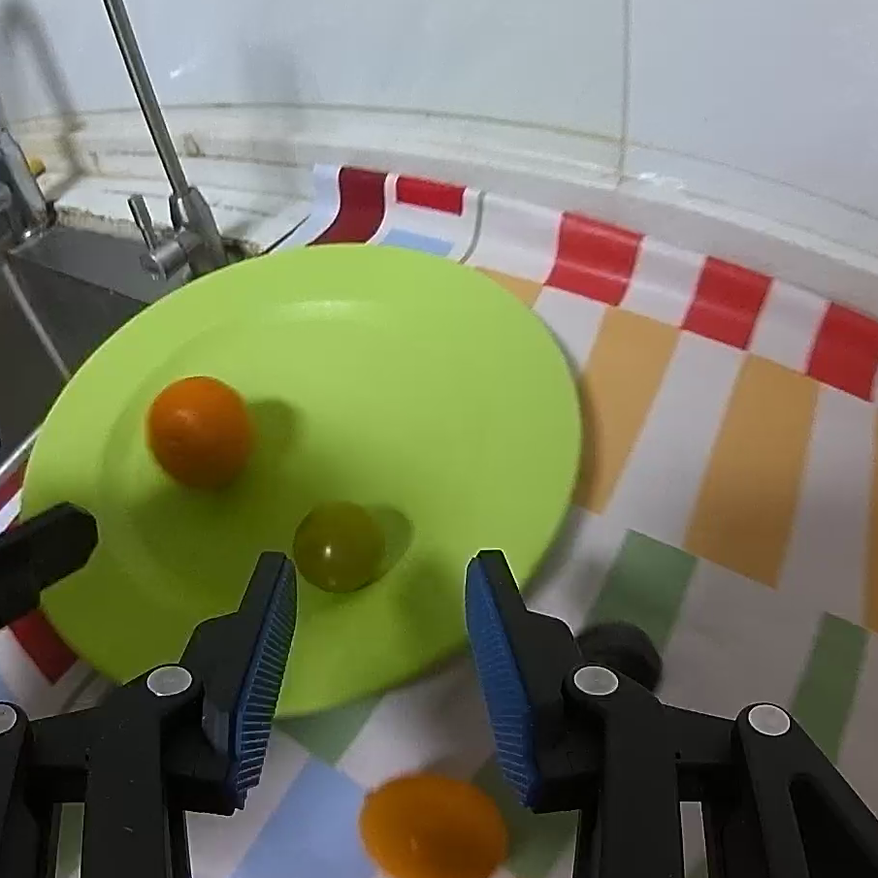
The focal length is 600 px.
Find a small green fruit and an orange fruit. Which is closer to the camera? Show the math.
Small green fruit: at (340, 547), depth ≈ 17.6 cm
Orange fruit: at (432, 831), depth ≈ 11.4 cm
Comparison: 11.4 < 17.6
Answer: orange fruit
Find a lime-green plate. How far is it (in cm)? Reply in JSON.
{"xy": [450, 361], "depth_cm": 23.9}
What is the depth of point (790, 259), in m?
0.221
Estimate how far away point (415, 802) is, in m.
0.121
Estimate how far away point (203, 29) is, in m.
0.334
